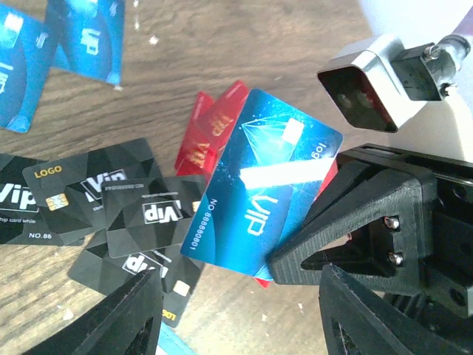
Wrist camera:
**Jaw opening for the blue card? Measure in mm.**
50 millimeters.

